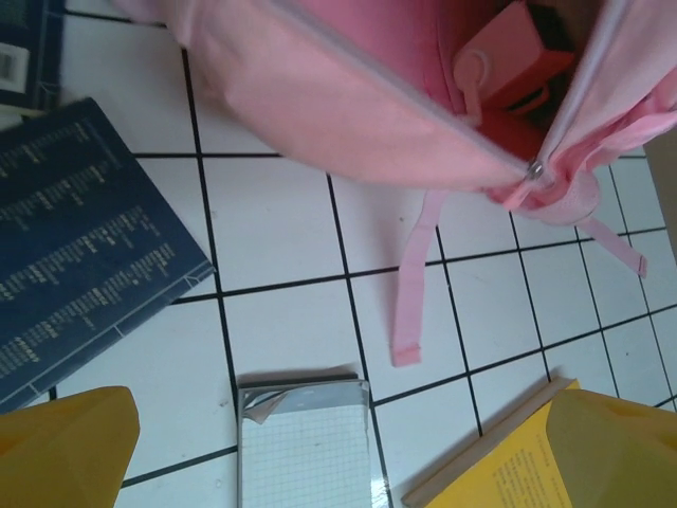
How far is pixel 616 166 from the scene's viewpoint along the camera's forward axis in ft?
1.742

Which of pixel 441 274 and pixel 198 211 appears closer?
pixel 198 211

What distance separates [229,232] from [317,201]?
75 mm

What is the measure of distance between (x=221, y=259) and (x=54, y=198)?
0.103m

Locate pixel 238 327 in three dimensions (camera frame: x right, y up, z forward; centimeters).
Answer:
(-6.7, -4.8, 28.4)

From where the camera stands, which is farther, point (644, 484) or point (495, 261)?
point (495, 261)

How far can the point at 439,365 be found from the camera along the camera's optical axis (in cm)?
35.1

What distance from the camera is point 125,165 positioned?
10.07 inches

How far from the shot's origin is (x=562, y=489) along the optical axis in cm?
36.5

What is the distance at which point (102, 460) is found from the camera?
0.081 metres

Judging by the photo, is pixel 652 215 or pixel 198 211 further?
pixel 652 215

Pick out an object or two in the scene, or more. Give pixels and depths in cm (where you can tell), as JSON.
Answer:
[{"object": "pink strap", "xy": [407, 285], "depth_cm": 35.2}, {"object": "student bag", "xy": [339, 95]}, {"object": "grid notepad", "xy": [307, 450], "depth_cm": 28.4}]

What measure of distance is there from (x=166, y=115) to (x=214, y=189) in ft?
0.198

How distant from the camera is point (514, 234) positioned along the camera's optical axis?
421 mm

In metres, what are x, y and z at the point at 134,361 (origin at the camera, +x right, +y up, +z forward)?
(-0.123, -0.064, 0.253)

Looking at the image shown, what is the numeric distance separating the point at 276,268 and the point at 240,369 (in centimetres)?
7.5

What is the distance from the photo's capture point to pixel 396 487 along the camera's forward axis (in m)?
0.312

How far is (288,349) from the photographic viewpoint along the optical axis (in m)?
0.296
